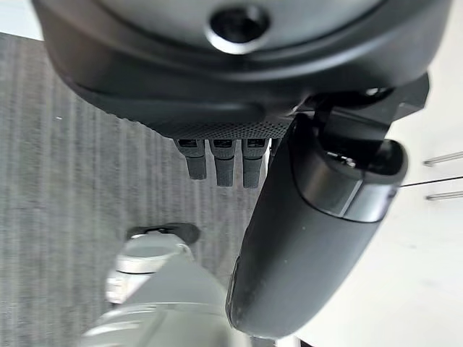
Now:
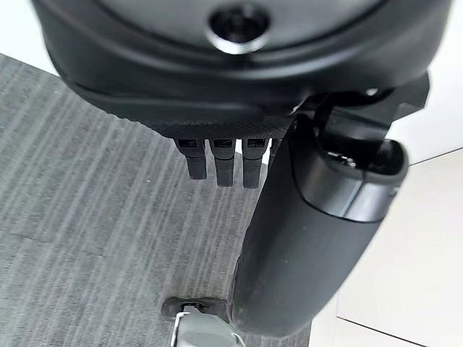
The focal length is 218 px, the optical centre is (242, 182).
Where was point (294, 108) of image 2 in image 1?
on the gripper
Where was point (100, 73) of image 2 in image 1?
on the gripper
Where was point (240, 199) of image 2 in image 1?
hidden
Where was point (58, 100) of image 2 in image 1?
out of view
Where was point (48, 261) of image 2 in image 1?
out of view
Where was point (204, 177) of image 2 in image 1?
on the gripper
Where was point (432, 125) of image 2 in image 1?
out of view
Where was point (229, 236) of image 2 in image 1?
[176, 160]
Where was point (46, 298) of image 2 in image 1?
out of view
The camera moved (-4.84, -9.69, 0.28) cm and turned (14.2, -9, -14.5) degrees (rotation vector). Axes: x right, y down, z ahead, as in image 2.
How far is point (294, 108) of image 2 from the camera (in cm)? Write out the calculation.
Match in image 1: it moves with the camera, so can't triangulate
Estimated depth ≈ 6.1 cm
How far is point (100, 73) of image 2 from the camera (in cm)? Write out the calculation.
Match in image 1: it moves with the camera, so can't triangulate
Estimated depth ≈ 5.1 cm
